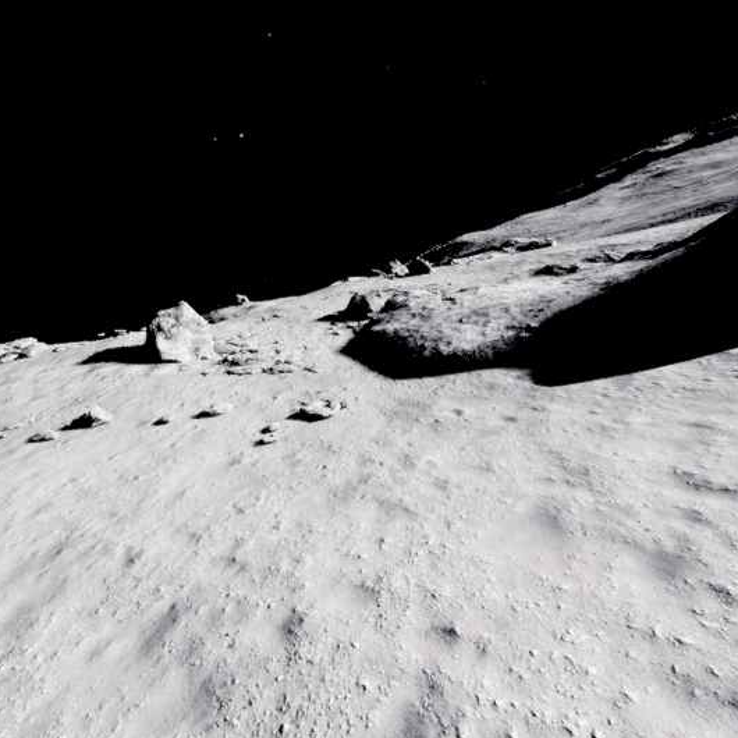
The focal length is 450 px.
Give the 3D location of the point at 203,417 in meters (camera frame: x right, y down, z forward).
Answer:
(-5.92, 1.72, 16.12)

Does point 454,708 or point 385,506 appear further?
point 385,506

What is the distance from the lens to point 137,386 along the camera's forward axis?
802 inches

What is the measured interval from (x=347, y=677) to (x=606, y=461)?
6.44 meters

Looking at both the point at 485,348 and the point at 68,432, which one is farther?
the point at 485,348

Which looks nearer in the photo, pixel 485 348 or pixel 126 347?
pixel 485 348

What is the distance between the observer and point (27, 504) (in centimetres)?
1105

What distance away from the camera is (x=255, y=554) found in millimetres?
7797

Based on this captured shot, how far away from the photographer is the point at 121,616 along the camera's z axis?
6.84 metres

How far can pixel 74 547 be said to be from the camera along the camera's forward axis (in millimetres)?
9095

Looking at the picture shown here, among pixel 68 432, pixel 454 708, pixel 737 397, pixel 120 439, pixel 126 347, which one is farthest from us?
pixel 126 347

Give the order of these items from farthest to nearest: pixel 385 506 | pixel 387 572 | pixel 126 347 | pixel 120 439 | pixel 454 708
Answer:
pixel 126 347
pixel 120 439
pixel 385 506
pixel 387 572
pixel 454 708

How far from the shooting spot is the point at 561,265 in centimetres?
3504

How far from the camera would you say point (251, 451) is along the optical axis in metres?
13.0

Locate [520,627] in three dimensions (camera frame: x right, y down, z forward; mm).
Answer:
(1719, 2936, 5169)

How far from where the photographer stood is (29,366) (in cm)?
2522

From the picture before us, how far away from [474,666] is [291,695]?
6.43ft

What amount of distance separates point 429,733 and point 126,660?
162 inches

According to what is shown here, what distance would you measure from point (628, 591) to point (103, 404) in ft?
62.4

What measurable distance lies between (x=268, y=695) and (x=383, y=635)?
139 cm

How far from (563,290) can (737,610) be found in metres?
19.3

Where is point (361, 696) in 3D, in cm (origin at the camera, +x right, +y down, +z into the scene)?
(-8, 335, 468)

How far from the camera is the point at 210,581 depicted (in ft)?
23.9
